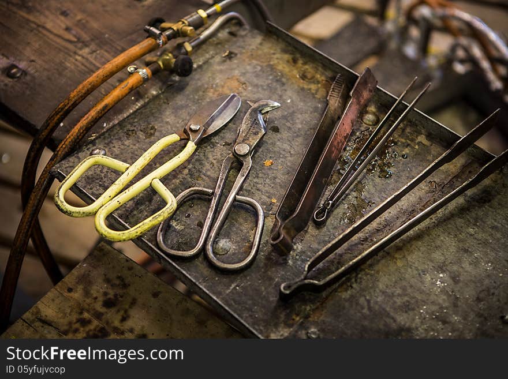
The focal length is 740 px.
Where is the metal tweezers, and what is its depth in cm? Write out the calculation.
Position in the image: (353, 177)
Edge pixels: (314, 223), (428, 83)
Apparent size = sqrt((428 - 314)^2 + (223 - 83)^2) = 181 px
True size ≈ 20.7 cm
Distance = focal length * true size / apparent size = 740 * 20.7 / 181 = 84.6 cm
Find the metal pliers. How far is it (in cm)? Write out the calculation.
Position in the image: (212, 222)
Edge pixels: (205, 254), (265, 100)
Apparent size = sqrt((265 - 205)^2 + (254 - 100)^2) = 165 px
True size ≈ 18.9 cm
Distance = focal length * true size / apparent size = 740 * 18.9 / 165 = 84.8 cm
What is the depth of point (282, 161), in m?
0.882
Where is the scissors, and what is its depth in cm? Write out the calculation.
Position in the image: (120, 195)
Edge pixels: (74, 216), (240, 102)
Apparent size = sqrt((240 - 74)^2 + (216 - 102)^2) = 201 px
True size ≈ 22.7 cm
Distance = focal length * true size / apparent size = 740 * 22.7 / 201 = 83.6 cm
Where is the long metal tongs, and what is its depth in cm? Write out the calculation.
Position in the image: (387, 205)
Edge pixels: (283, 298), (497, 113)
Apparent size = sqrt((497 - 283)^2 + (298 - 113)^2) = 283 px
True size ≈ 31.1 cm
Distance = focal length * true size / apparent size = 740 * 31.1 / 283 = 81.3 cm
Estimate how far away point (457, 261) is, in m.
0.813
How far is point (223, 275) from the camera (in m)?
0.797
